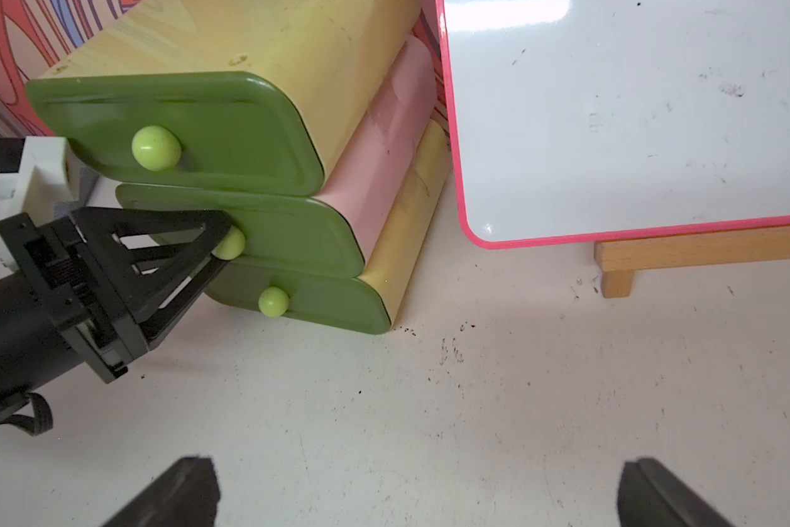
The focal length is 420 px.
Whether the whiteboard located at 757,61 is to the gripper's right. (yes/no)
yes

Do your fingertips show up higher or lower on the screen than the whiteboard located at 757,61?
lower

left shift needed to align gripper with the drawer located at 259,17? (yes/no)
yes

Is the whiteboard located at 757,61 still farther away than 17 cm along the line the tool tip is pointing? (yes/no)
yes

